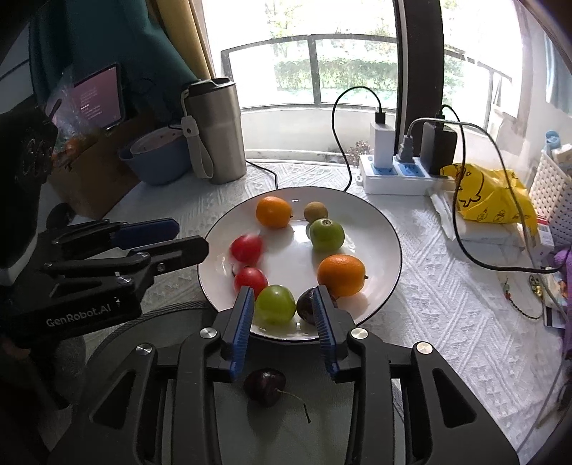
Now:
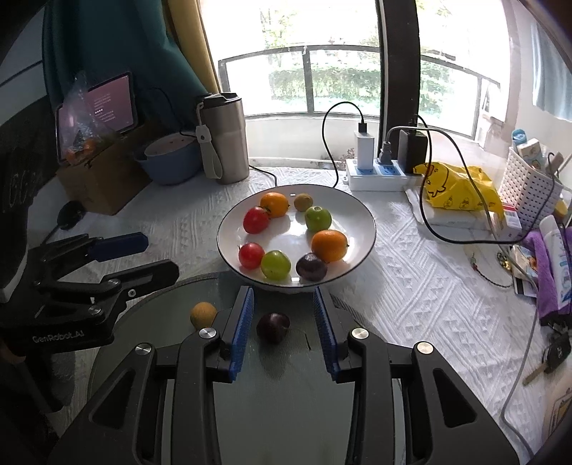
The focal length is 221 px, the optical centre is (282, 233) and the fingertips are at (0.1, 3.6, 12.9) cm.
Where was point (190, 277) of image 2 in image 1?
[170, 304]
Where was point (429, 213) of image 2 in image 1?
[461, 227]
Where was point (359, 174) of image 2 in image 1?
[377, 174]
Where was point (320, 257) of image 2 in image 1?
[330, 292]
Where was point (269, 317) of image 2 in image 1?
[260, 375]
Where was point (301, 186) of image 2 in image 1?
[306, 190]
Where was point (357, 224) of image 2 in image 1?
[376, 243]
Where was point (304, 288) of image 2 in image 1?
[308, 341]
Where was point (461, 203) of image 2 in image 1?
[496, 215]
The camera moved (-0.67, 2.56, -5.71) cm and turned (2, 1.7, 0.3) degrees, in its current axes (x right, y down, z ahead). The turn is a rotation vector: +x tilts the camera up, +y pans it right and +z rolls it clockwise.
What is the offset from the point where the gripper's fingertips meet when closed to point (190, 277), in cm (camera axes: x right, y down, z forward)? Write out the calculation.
Match in image 1: (170, 304)
Lens distortion: too large to triangulate
Estimated depth ~ 23.8 cm
Right of the camera ~ -10.9 cm
Down from the camera ~ 5.1 cm
Offset = (right, down, depth) - fingertips = (-10.9, 5.1, 23.8) - (0.1, 3.6, 12.9) = (-11.0, 1.5, 10.9) cm
If I closed now, would that point be between the fingertips? no
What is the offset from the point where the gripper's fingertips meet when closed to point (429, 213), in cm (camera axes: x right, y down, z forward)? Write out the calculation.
Match in image 1: (461, 227)
Lens distortion: too large to triangulate
Estimated depth ~ 24.5 cm
Right of the camera ~ 19.5 cm
Down from the camera ~ -2.7 cm
Offset = (right, down, depth) - fingertips = (19.5, -2.7, 24.5) - (0.1, 3.6, 12.9) = (19.4, -6.3, 11.6) cm
If I closed now, would that point be between the fingertips? no
